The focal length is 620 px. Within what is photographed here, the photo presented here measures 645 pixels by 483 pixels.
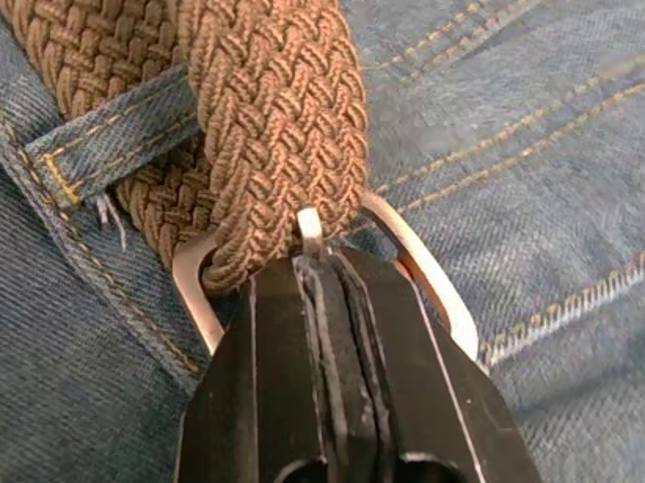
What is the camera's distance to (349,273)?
0.255 feet

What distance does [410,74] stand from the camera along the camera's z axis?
0.455 ft

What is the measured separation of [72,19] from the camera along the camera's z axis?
0.106 m

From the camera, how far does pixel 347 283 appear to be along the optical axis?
77 millimetres

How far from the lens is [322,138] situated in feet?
0.295

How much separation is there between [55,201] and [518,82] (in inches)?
4.03

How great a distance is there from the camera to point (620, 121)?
0.143 m

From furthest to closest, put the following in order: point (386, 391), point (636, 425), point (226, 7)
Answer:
1. point (636, 425)
2. point (226, 7)
3. point (386, 391)

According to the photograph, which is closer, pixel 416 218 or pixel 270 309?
pixel 270 309

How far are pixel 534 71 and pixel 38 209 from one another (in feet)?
0.365

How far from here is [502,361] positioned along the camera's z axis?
0.114m

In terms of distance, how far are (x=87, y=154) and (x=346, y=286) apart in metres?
0.054

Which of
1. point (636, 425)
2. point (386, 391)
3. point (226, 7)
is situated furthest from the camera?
point (636, 425)

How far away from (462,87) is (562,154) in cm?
2.6

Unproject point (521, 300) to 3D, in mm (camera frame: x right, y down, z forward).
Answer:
(36, 11, 115)

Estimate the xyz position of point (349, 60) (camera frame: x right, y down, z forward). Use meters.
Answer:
(0.004, -0.027, 0.092)

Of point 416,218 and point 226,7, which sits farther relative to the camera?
point 416,218

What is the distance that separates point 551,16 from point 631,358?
0.085 m

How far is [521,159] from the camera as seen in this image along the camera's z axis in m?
0.132

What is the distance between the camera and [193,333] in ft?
0.335

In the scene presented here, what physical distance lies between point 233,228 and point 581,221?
7.4cm

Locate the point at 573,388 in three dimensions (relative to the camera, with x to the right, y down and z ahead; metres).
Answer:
(0.046, 0.027, 0.116)
